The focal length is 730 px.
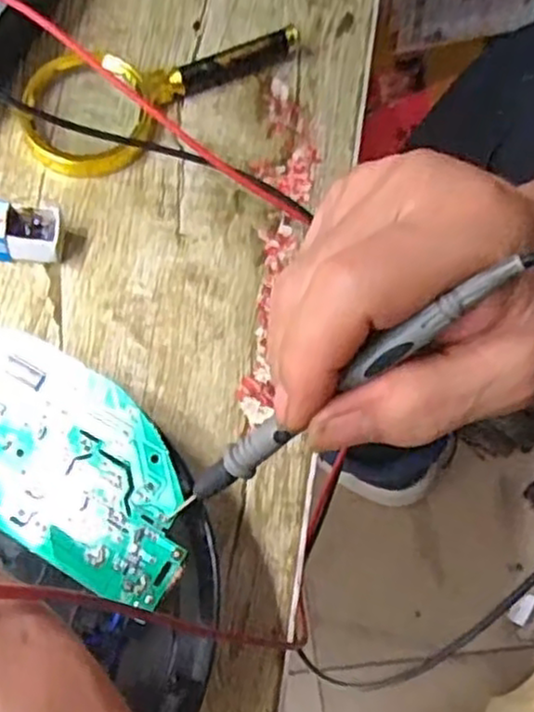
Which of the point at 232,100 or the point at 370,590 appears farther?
the point at 370,590

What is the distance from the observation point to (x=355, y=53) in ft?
1.453

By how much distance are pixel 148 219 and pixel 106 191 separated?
27 mm

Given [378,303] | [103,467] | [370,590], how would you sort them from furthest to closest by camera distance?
[370,590] → [103,467] → [378,303]

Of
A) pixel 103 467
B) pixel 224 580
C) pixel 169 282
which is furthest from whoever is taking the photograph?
pixel 169 282

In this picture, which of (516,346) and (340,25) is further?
(340,25)

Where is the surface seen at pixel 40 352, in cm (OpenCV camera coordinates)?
(-9.3, -0.1, 29.5)

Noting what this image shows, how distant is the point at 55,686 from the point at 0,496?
146 mm

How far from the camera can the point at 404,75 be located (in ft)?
2.540

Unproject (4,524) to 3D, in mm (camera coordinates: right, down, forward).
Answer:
(-105, 67, 277)

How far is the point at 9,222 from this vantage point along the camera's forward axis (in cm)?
35.6

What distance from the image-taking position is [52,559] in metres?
0.271

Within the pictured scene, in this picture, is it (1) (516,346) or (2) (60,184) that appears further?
(2) (60,184)

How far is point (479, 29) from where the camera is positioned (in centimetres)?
75.5

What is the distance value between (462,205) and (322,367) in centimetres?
5.8

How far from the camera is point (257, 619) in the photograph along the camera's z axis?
12.30 inches

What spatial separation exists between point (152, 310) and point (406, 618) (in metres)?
0.559

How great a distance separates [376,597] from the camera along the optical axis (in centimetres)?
78.7

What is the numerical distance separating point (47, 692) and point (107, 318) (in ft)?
0.759

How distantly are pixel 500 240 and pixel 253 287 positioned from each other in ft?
0.563

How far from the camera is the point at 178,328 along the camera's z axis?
359 mm

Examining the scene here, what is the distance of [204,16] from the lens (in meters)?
0.439

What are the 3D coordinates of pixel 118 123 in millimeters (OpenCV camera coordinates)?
(-80, -122, 402)
